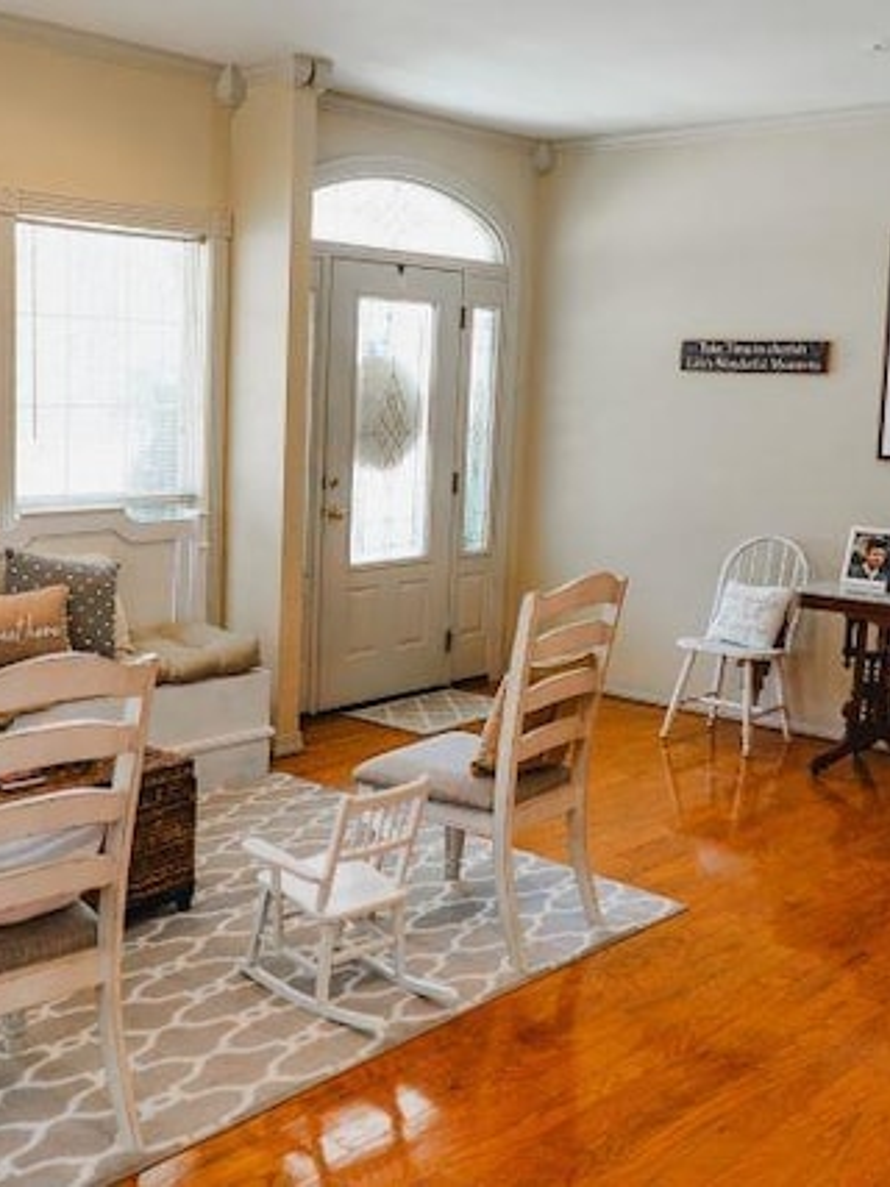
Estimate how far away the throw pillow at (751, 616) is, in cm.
600.4
